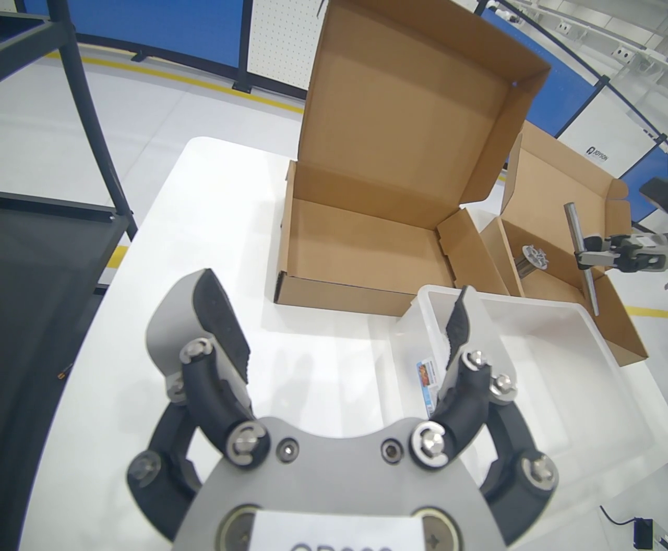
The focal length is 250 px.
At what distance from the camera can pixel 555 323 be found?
0.371 metres

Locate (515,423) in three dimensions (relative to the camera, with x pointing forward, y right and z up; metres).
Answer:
(0.072, 0.056, -0.044)

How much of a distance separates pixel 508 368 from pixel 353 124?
1.203 ft

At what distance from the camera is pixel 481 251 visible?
39.2cm

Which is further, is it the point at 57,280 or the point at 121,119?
the point at 121,119

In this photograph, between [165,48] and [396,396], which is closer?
[396,396]

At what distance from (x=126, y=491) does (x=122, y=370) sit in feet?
0.316

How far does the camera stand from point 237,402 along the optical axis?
0.077 m

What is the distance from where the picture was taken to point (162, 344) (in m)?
0.078

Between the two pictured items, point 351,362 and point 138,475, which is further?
point 351,362

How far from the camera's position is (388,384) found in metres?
0.289

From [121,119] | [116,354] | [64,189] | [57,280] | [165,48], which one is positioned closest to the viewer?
[116,354]

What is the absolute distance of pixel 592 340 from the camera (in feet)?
1.062

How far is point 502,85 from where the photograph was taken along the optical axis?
13.99 inches

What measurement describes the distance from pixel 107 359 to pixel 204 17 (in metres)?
2.164

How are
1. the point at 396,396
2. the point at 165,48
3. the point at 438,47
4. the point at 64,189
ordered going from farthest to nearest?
the point at 165,48 > the point at 64,189 > the point at 438,47 > the point at 396,396

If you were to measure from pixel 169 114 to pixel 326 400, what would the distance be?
2.027 metres

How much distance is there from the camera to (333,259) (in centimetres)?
36.7

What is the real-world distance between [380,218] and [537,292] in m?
0.374

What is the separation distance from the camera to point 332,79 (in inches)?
12.45

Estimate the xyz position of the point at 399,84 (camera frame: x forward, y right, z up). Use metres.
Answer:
(0.334, 0.097, 0.267)

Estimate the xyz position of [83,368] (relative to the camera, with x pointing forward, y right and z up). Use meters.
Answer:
(0.209, -0.220, -0.081)

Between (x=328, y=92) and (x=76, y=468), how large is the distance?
1.523 ft
